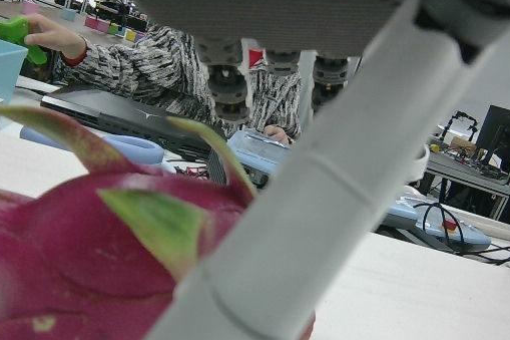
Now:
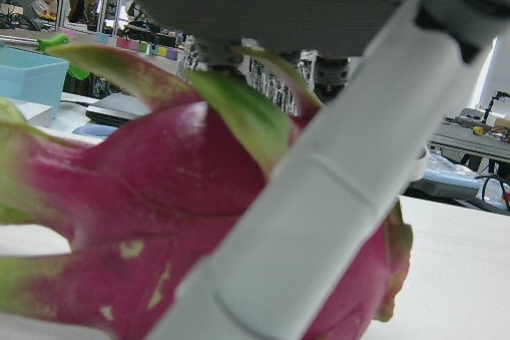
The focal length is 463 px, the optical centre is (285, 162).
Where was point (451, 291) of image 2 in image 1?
[365, 333]
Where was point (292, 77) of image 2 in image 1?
moved
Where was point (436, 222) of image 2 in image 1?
[368, 255]
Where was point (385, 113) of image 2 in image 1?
moved
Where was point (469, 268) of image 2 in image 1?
[388, 308]
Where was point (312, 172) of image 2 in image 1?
moved
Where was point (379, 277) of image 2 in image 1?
out of view
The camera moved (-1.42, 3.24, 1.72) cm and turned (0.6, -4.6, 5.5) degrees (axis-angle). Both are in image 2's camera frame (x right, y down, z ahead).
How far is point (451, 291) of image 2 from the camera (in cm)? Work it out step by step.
Same point in image 1: (365, 333)
Lens distortion: small
Without the rotation = (365, 333) rotated by (-0.6, 4.6, -5.5) degrees = (421, 331)
Disparity in y = 331 - 291 = 40 px
Pixels from centre = 331 - 162 = 169 px
Depth = (focal length · move down - pixels from centre · move ahead) / disparity = (463 · 3.24 - 169 · 1.72) / 40 = (1500.12 - 290.68) / 40 = 1209.44 / 40 = 30.2 cm
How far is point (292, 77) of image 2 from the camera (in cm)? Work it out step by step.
Same point in image 1: it moved, so can't triangulate
Estimated depth ≈ 12.4 cm
